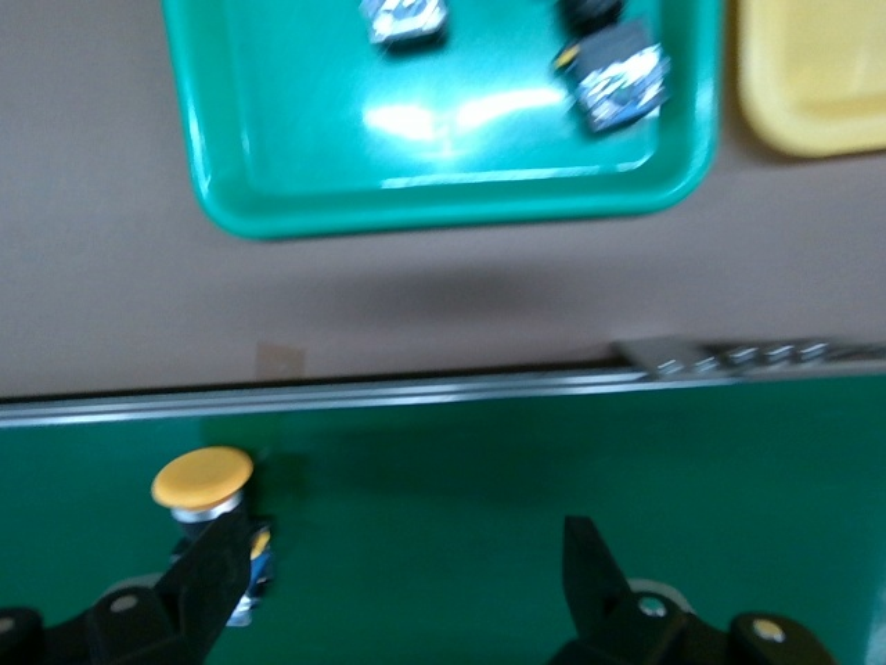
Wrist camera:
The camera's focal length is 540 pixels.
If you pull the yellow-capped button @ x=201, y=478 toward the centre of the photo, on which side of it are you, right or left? Right
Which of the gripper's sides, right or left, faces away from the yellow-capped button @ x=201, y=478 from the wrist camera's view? Right
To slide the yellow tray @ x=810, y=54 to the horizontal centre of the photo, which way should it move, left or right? Left
